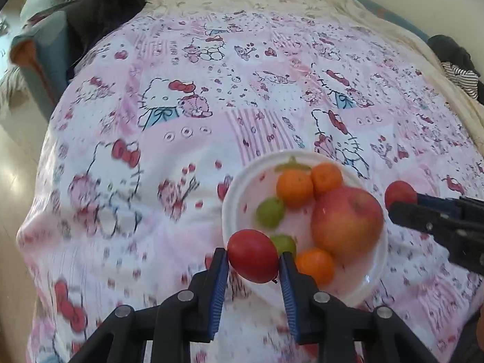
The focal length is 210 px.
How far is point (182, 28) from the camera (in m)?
0.42
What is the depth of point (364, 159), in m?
0.29
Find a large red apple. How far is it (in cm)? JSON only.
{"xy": [347, 217], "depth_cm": 18.0}
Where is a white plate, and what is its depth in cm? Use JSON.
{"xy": [254, 185], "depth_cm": 24.3}
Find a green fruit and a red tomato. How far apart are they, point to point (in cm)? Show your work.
Green fruit: at (271, 211), depth ≈ 21.7 cm
Red tomato: at (252, 253), depth ≈ 11.8 cm
Difference in the image plane ≈ 2.8 cm
Depth difference = 21.7 - 11.8 = 9.9 cm
Straight-line distance = √(difference in the image plane² + depth difference²) = √(2.8² + 9.9²) = 10.3 cm
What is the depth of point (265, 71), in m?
0.36
